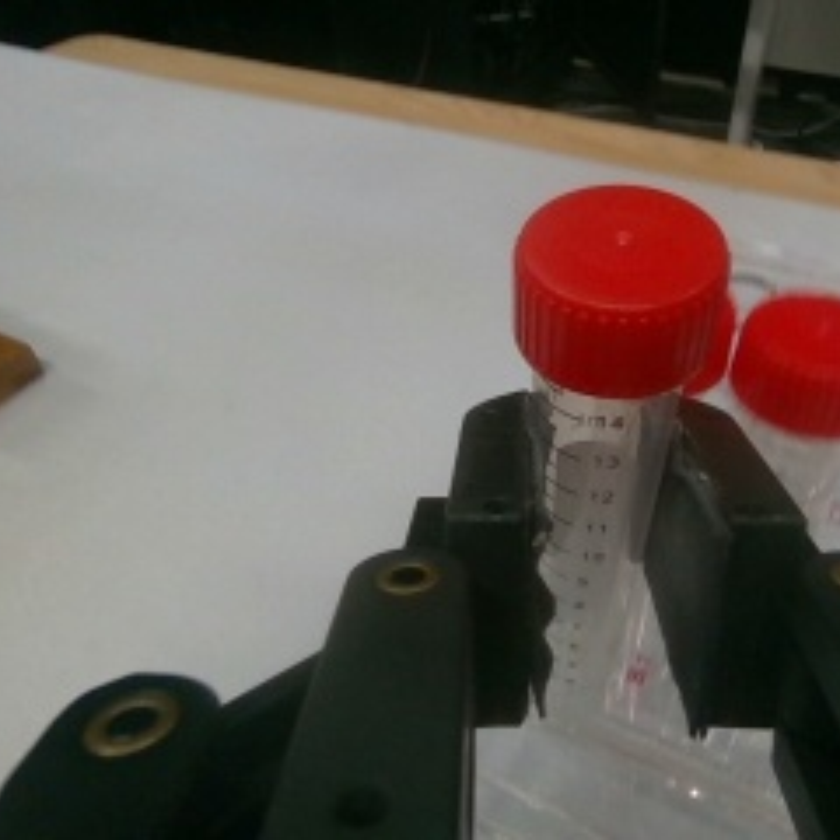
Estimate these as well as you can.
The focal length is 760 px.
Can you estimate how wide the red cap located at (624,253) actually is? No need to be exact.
16mm
